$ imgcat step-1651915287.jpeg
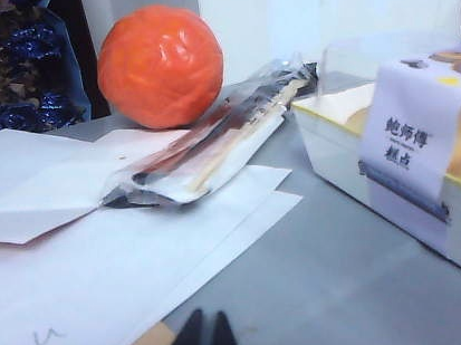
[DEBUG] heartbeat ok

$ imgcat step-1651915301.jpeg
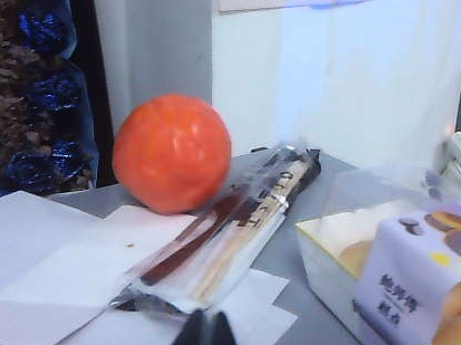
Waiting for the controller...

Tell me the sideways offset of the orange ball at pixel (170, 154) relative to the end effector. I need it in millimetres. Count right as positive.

-46

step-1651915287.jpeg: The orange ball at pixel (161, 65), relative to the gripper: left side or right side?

left

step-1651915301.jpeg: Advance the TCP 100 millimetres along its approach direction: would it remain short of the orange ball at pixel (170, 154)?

Yes

